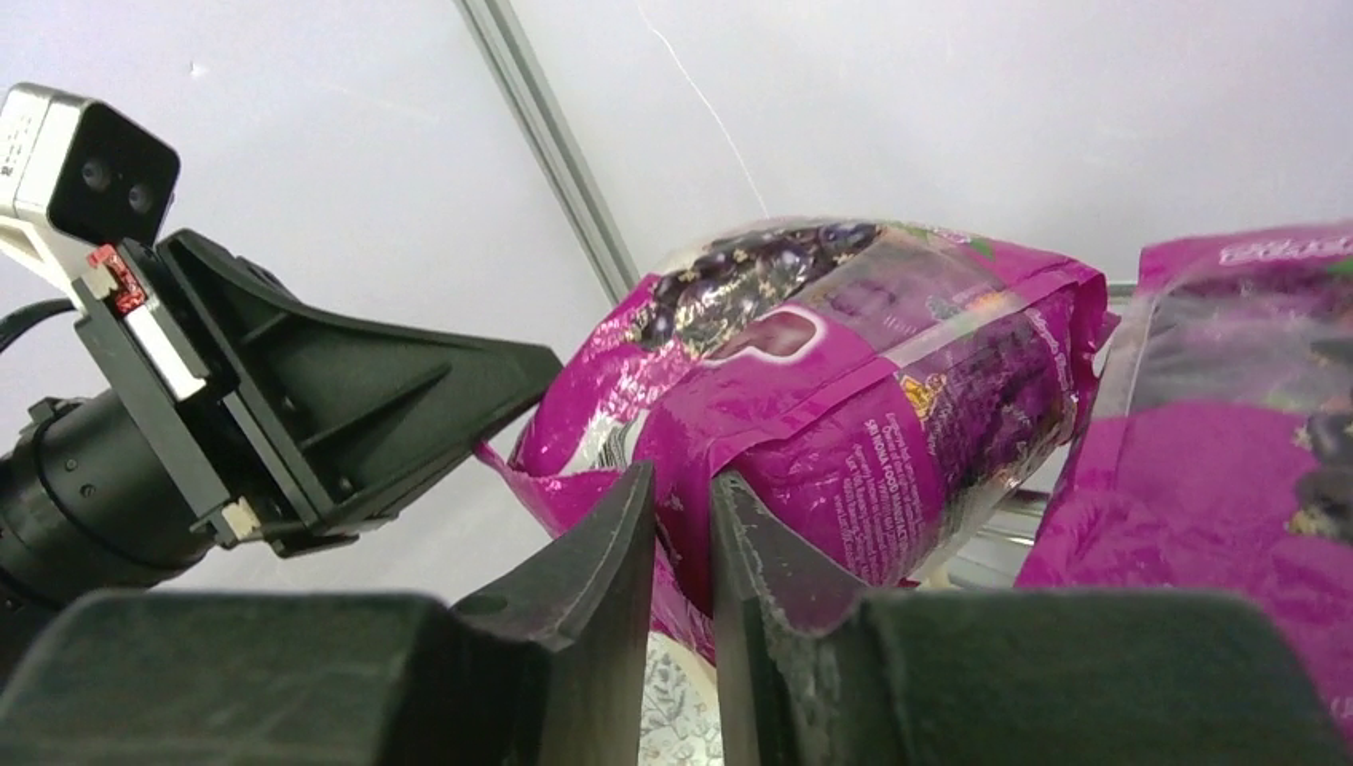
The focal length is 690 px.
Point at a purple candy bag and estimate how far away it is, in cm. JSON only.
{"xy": [852, 358], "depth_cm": 15.2}
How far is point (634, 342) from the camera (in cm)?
17.3
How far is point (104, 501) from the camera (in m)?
0.188
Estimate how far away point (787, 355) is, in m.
0.154
